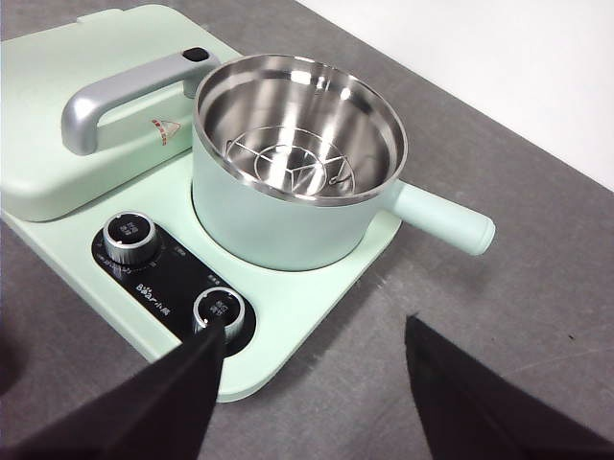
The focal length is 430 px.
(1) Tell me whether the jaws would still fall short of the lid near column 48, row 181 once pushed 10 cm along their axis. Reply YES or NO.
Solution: YES
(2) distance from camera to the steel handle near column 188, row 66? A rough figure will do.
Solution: The camera's distance to the steel handle near column 188, row 66 comes out to 34 cm.
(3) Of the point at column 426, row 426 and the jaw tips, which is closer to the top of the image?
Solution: The jaw tips are nearer the top of the image than the point at column 426, row 426.
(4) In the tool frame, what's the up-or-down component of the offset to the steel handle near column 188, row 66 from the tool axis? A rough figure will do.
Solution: Aligning the fingers with the steel handle near column 188, row 66, as seen in the wrist camera, takes a vertical move of 7 cm up.
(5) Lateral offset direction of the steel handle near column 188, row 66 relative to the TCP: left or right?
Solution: The lateral correction needed for the steel handle near column 188, row 66 is to the left.
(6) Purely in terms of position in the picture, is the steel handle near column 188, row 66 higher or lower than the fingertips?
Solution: The steel handle near column 188, row 66 is higher in the picture.
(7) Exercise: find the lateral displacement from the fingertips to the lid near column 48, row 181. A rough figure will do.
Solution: For the fingers to line up with the lid near column 48, row 181, the hand should shift 18 cm left.
